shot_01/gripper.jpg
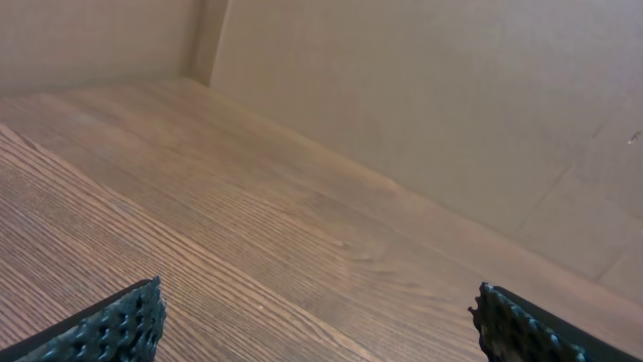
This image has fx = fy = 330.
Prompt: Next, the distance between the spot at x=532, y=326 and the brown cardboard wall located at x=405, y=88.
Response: About 542 mm.

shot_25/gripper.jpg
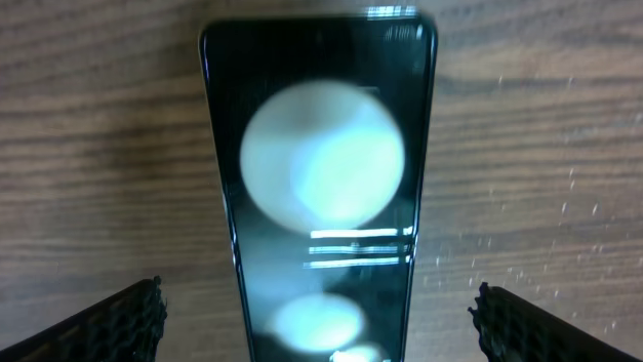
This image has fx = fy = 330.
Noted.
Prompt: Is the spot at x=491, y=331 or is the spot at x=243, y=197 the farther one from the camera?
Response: The spot at x=243, y=197.

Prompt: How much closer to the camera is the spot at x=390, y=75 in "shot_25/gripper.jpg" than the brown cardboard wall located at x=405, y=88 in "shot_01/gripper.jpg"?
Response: 463 mm.

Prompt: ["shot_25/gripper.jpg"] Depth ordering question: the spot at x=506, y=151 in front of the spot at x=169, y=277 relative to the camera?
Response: Yes.

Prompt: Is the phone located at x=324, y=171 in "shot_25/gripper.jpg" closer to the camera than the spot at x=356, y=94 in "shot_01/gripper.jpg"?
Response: Yes.

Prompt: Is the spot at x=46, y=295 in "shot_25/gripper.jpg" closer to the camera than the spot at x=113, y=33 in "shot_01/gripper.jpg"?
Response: Yes.

